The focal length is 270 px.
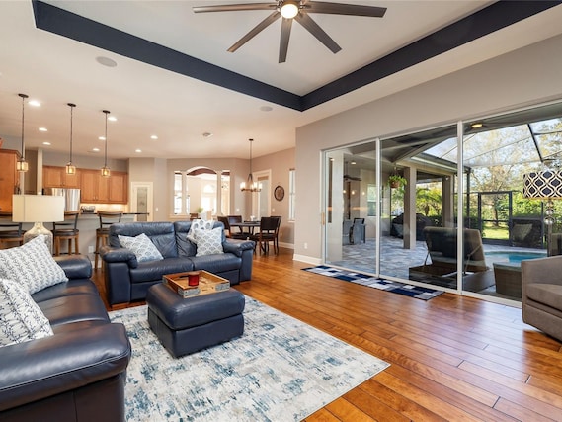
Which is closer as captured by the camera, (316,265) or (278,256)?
(316,265)

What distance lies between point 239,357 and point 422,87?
4.13m

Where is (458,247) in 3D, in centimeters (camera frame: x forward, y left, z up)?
(375, -235, -49)

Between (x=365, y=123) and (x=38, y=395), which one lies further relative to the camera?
(x=365, y=123)

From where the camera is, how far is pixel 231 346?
2.23 meters

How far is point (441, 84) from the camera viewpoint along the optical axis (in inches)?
149

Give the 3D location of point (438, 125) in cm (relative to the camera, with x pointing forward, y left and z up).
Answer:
(389, -216, 119)

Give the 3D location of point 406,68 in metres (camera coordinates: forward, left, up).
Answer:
(3.54, -1.57, 1.80)

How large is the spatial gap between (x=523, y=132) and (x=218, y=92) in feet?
13.0

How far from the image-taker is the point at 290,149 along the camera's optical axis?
7967 mm

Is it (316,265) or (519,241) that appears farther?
(316,265)

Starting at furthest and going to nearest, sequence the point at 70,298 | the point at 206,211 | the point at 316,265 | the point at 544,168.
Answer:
the point at 206,211 → the point at 316,265 → the point at 544,168 → the point at 70,298

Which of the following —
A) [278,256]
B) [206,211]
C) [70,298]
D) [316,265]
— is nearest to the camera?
[70,298]

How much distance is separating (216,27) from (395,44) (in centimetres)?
219

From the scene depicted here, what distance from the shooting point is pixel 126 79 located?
3.65 m

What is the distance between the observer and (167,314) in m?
2.05

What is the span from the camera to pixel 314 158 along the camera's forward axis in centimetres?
564

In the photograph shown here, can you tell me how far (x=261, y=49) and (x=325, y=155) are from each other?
2562 mm

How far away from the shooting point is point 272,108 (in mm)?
4826

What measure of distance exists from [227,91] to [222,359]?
11.7ft

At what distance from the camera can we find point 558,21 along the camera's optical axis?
2.72m

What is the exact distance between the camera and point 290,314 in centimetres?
293

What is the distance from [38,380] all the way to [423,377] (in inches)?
83.5
